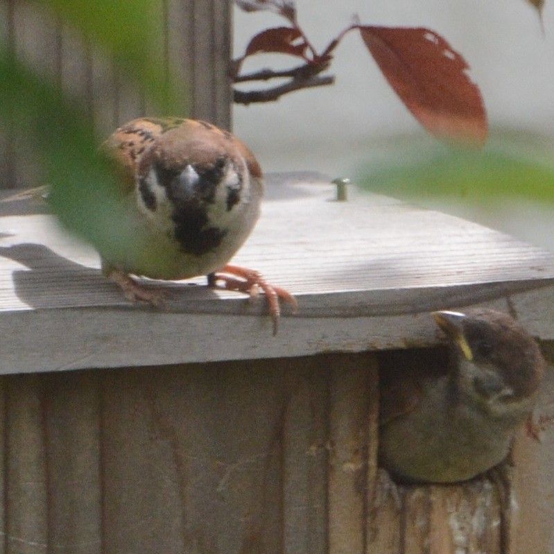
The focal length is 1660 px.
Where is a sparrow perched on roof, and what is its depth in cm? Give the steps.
Location: (186, 206)
Edges: (157, 119), (274, 331)
Apparent size = √((274 - 157)² + (331 - 119)²) = 242 px
True size ≈ 7.0 cm
Distance = focal length · true size / apparent size = 1660 · 7.0 / 242 = 48.0 cm
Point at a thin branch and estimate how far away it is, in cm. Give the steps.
Location: (280, 90)
Edges: (234, 100), (335, 78)
Apparent size = √((335 - 234)² + (100 - 78)²) = 103 px
True size ≈ 3.0 cm
Distance = focal length · true size / apparent size = 1660 · 3.0 / 103 = 48.3 cm
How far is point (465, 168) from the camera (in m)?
0.246
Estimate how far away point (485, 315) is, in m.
0.467
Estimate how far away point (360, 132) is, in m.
0.244
